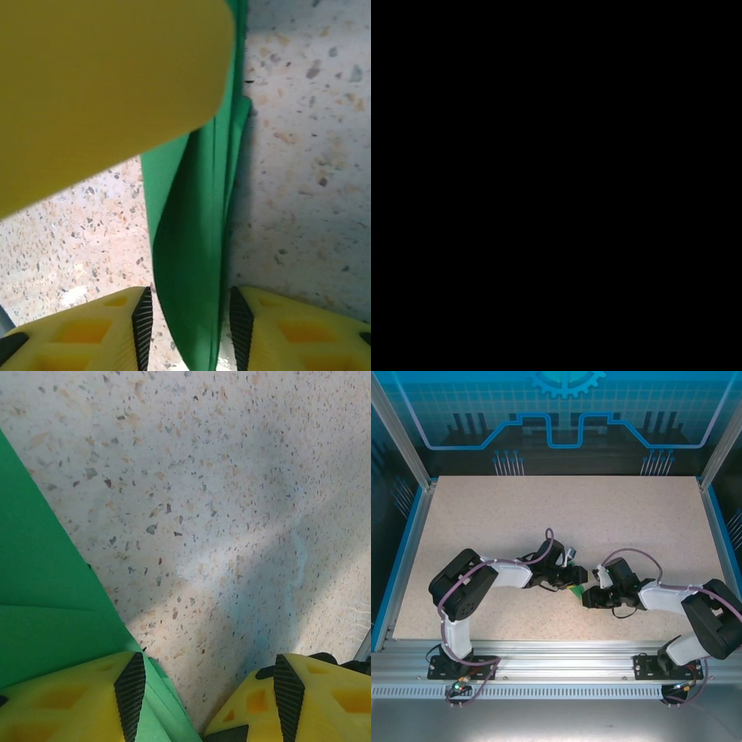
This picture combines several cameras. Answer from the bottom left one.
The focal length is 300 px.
Work out where to send the fingers, relative to themselves, to reach the paper @ (12, 604). I need it in mm. left: 46; up: 31; back: 11
